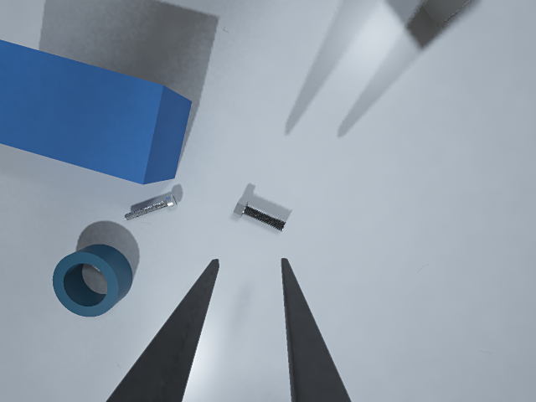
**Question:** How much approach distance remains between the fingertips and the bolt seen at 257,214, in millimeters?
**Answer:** 58 mm.

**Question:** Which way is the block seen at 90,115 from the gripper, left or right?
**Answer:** Left.

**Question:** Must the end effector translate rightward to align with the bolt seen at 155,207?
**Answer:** Nope.

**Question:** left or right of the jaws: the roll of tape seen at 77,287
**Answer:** Left.

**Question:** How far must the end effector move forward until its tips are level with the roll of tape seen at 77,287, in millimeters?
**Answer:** 60 mm.

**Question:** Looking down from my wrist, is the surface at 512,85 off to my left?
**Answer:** Nope.

